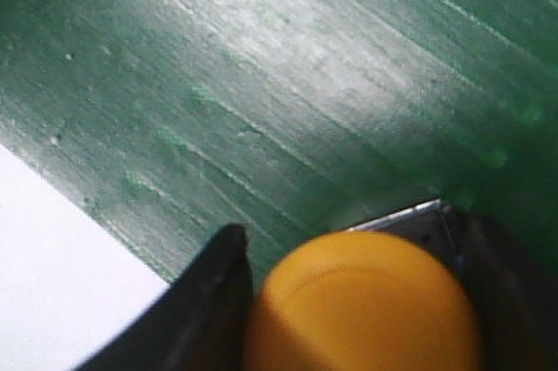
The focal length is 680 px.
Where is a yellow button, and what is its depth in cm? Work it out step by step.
Position in the image: (365, 341)
Endpoints: (247, 334), (478, 334)
Apparent size = 478 - 247 = 231 px
Physical size ≈ 3.4 cm
Depth = focal length · physical size / apparent size = 680 · 3.4 / 231 = 10.0 cm
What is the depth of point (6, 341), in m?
0.26
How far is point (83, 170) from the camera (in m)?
0.19
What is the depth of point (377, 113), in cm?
18.3
